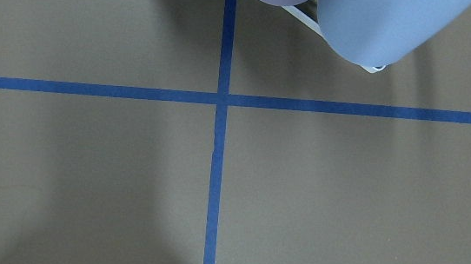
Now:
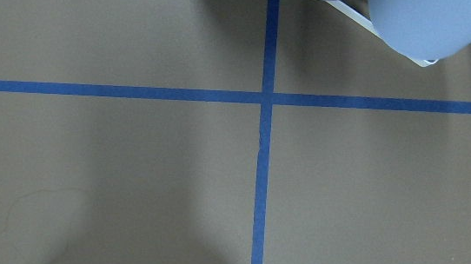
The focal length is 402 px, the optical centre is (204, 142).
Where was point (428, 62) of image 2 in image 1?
[376, 69]
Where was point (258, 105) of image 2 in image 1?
[213, 106]
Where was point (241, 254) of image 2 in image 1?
[194, 253]
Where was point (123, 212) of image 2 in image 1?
[77, 210]
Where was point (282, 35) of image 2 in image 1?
[239, 37]
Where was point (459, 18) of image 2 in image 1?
[396, 27]
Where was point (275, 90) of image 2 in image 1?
[230, 92]
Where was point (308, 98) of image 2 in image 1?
[262, 100]
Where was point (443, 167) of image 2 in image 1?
[389, 169]
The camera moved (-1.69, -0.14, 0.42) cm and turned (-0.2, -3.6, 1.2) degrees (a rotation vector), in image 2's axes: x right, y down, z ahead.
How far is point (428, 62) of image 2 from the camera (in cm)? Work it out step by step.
Same point in image 1: (376, 69)
Lens distortion: small
Corrected for the turn = (376, 69) rotated by (0.2, 3.6, -1.2) degrees = (405, 61)
Shift in x = 405 - 428 = -23 px
Pixels from centre = 405 - 204 = 201 px
Depth = (focal length * move right - pixels from centre * move ahead) / shift = (402 * (-1.69) - 201 * 0.42) / (-23) = (-679.38 - 84.42) / (-23) = -763.8 / (-23) = 33.2 cm
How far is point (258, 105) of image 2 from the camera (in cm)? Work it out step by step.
Same point in image 1: (213, 106)
Lens distortion: small
Corrected for the turn = (213, 106) rotated by (0.2, 3.6, -1.2) degrees = (238, 104)
Shift in x = 238 - 258 = -20 px
Pixels from centre = 238 - 204 = 34 px
Depth = (focal length * move right - pixels from centre * move ahead) / shift = (402 * (-1.69) - 34 * 0.42) / (-20) = (-679.38 - 14.28) / (-20) = -693.66 / (-20) = 34.7 cm
